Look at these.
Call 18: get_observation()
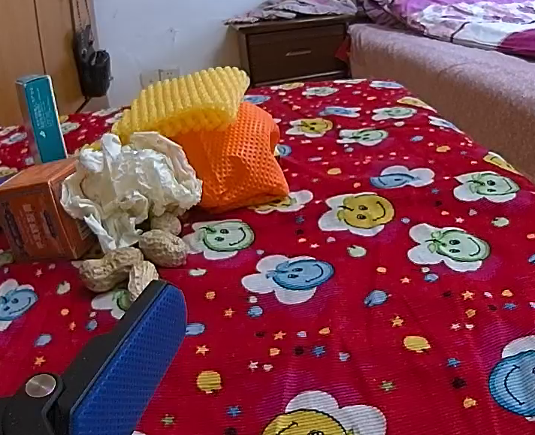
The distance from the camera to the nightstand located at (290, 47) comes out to 170.7 centimeters.
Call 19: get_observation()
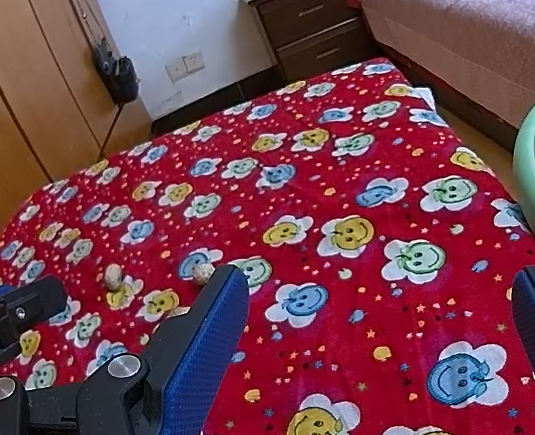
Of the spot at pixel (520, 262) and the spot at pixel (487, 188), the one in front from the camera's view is the spot at pixel (520, 262).
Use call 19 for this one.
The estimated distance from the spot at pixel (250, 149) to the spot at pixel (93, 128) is 108.0 centimeters.
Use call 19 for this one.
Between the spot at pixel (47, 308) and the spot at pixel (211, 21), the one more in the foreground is the spot at pixel (47, 308).
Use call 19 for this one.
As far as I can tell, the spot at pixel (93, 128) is 138.9 centimeters from the camera.
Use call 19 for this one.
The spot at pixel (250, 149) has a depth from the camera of 47.6 centimeters.
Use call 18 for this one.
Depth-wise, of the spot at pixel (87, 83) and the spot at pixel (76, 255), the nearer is the spot at pixel (76, 255).
